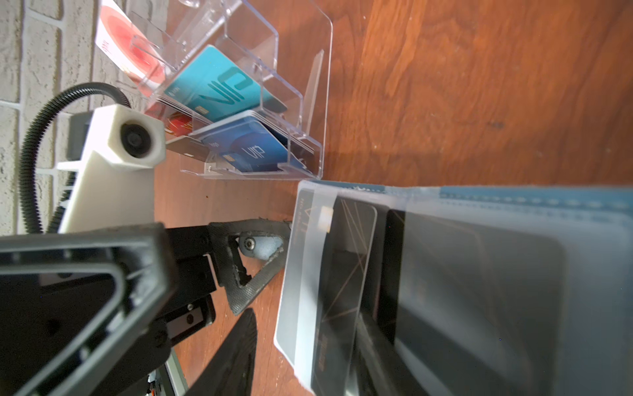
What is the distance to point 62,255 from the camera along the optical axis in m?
0.062

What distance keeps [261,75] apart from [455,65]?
0.095 meters

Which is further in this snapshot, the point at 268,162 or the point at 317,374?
the point at 268,162

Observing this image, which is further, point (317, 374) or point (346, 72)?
point (346, 72)

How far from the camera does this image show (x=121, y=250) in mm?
60

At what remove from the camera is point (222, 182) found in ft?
0.846

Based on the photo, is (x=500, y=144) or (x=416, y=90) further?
(x=416, y=90)

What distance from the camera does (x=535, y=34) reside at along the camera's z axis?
8.4 centimetres

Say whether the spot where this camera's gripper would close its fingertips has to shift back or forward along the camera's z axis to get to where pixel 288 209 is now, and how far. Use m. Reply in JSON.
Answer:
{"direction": "forward", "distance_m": 0.081}

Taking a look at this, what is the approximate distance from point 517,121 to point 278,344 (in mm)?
150

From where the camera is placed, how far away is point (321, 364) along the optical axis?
0.328 ft

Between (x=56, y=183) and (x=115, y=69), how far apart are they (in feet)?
0.870

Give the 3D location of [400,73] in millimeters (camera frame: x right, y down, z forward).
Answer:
(52, -60, 119)

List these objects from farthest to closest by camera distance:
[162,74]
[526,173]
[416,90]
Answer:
[162,74] > [416,90] > [526,173]

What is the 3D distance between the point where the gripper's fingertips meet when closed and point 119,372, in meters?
0.082

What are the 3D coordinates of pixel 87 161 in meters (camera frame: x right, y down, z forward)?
(-0.120, -0.017, 0.124)

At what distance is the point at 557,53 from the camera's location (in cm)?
8.0

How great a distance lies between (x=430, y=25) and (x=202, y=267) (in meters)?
0.195

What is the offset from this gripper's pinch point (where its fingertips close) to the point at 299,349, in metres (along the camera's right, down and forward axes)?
(-0.001, 0.023, 0.018)

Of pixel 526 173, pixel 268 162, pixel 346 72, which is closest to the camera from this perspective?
pixel 526 173

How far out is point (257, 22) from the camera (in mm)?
113

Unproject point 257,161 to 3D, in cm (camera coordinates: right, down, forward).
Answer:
(-3.5, -2.3, 17.2)

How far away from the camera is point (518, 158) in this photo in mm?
86

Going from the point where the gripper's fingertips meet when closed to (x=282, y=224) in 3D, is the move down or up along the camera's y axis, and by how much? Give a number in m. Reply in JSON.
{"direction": "up", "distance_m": 0.031}

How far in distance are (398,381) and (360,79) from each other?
0.447 feet

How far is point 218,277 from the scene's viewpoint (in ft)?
0.549

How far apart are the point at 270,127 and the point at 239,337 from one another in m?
0.096
